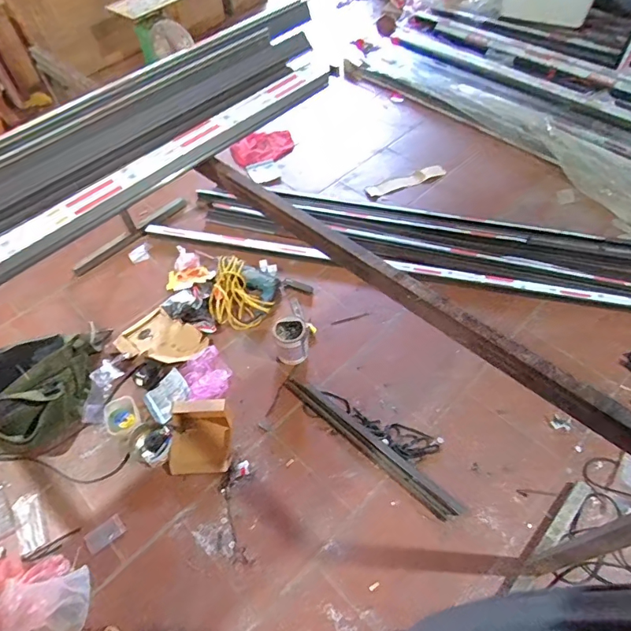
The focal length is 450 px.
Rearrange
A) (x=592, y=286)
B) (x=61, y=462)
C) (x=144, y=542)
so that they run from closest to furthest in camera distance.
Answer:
1. (x=144, y=542)
2. (x=61, y=462)
3. (x=592, y=286)

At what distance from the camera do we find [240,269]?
1.959m

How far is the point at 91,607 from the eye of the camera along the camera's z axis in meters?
1.250

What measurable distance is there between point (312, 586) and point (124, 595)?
0.547 metres

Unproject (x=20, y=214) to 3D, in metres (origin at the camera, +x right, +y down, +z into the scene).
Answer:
(-0.820, -0.278, 1.263)

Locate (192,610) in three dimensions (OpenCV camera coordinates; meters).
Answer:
(-0.355, 0.851, 1.248)

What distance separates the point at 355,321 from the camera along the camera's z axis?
1851mm

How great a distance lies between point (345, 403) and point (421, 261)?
837 mm

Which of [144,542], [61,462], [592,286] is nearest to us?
[144,542]

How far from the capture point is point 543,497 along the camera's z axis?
55.21 inches

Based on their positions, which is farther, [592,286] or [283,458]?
[592,286]

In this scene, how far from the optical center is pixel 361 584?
1.271 metres

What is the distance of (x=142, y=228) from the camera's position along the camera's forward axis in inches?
85.19

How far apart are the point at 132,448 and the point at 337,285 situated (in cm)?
101.1

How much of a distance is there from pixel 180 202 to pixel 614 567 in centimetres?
223.9

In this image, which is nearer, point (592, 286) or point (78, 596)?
point (78, 596)

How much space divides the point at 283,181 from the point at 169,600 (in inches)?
77.91

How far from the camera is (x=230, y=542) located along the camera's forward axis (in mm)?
1360

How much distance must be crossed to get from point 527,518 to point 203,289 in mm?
1466

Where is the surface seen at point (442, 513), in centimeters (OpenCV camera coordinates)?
(40.2, 62.8, 138.7)

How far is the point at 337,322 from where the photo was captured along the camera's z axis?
6.077 ft

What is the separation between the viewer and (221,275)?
196.1 cm

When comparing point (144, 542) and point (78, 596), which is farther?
point (144, 542)
